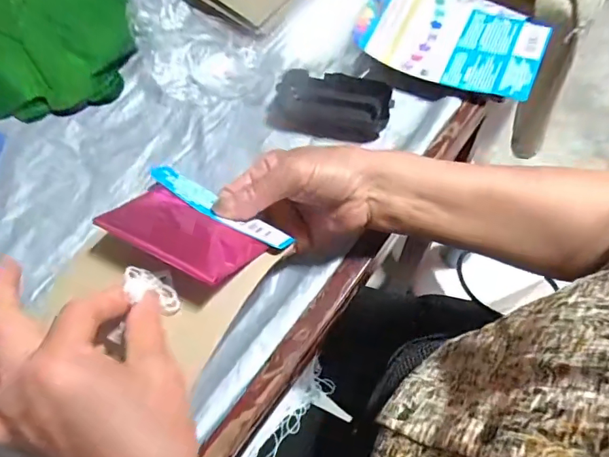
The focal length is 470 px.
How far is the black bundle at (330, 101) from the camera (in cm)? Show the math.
Opposite edges: (273, 97), (389, 118)
Actual span ≈ 11.5 cm
Apparent span = √((389 − 273)² + (118 − 97)²) = 118 px
Depth = focal length × actual span ÷ apparent span = 470 × 11.5 ÷ 118 = 45.8 cm
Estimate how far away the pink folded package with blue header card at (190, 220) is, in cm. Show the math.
Opposite edges: (93, 221), (292, 244)
Actual span ≈ 13.6 cm
Apparent span = √((292 − 93)² + (244 − 221)²) = 200 px
Depth = focal length × actual span ÷ apparent span = 470 × 13.6 ÷ 200 = 32.0 cm
